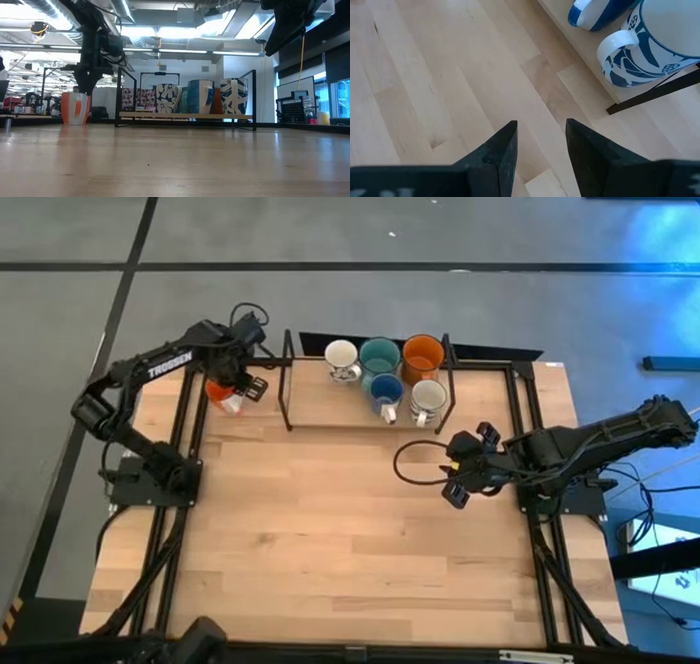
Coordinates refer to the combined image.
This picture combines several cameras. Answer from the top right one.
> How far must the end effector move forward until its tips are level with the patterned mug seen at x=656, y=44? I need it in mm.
75
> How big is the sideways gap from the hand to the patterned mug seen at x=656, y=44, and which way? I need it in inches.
right: 4.4
